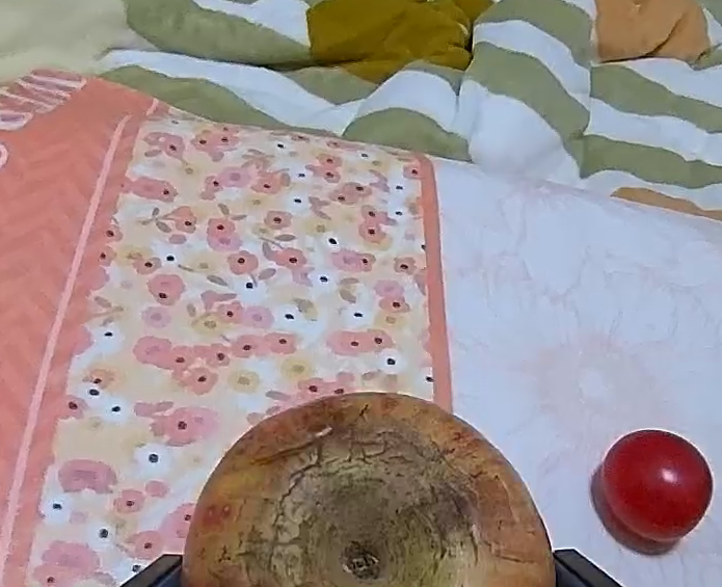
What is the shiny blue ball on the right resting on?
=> The ball is red, and it rests on pale fabric.
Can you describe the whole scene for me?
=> The camera looks down on patterned fabric with a coral section, a floral panel and a pale section, with rumpled striped bedding behind it. A round, brownish object with a cracked-looking centre fills the bottom of the view between dark gripper tips. A shiny round item rests on the fabric to the right.
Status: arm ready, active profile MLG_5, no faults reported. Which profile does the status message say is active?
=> The active profile is MLG_5.
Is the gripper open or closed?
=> Open, with its tips wide apart.
Camera-to-surface at (x=55, y=524) range, in centimetres?
=> 17.5 cm
